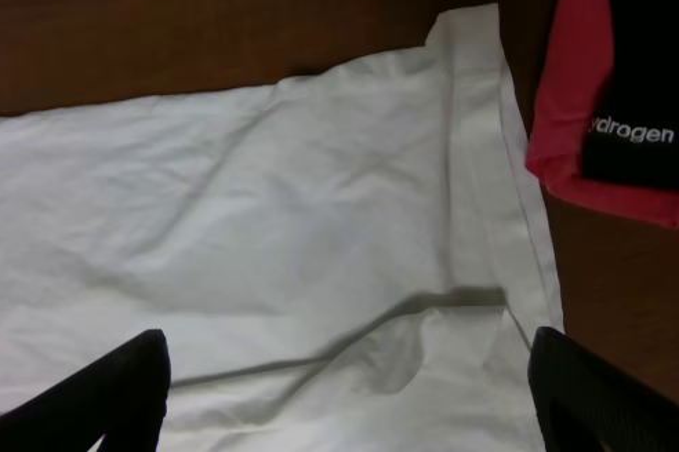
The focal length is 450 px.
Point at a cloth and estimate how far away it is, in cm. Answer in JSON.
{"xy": [238, 218], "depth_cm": 30.5}
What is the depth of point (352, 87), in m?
0.293
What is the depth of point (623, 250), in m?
0.268
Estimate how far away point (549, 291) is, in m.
0.274
